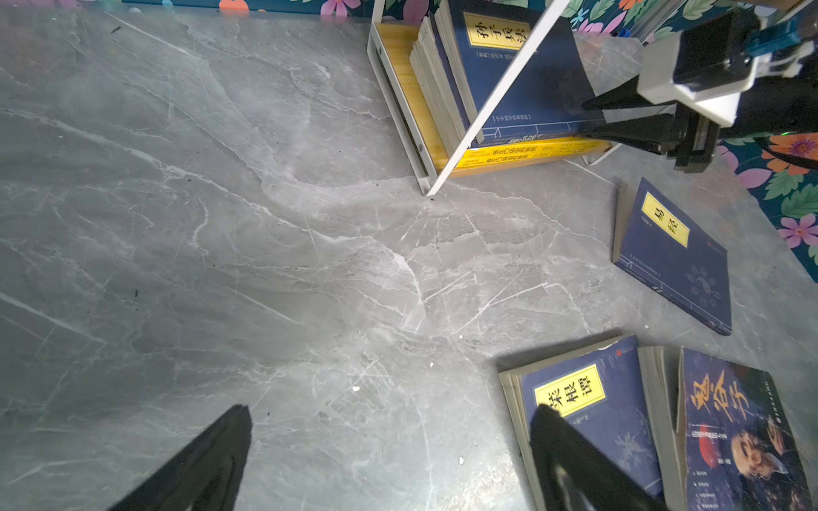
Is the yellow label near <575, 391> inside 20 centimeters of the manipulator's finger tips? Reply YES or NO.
NO
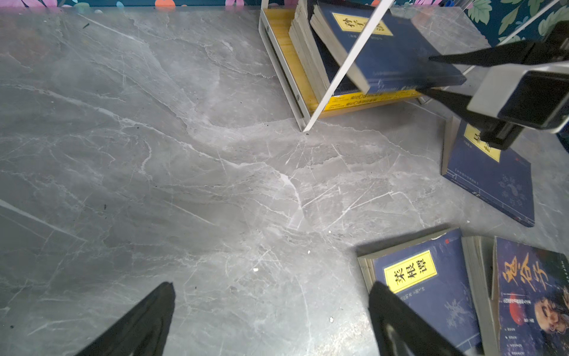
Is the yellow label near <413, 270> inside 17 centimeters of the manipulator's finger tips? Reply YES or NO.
NO
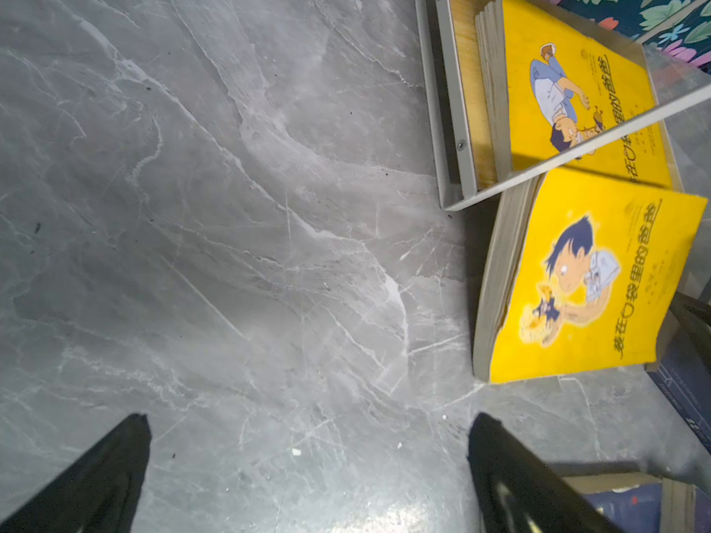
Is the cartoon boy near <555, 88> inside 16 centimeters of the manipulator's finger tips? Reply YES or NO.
NO
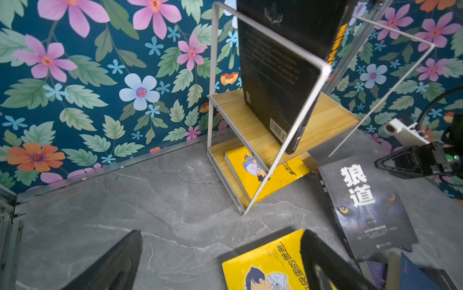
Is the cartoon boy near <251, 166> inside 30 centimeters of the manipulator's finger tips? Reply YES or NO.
NO
